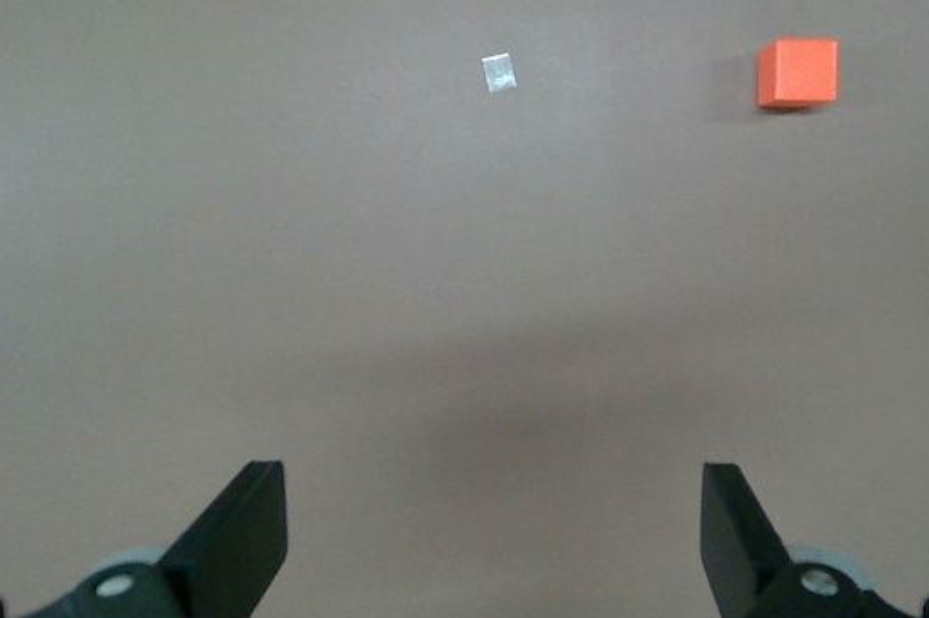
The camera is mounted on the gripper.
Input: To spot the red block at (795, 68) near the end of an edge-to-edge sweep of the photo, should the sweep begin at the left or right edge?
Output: Left.
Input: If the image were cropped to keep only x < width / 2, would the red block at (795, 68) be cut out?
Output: Yes.
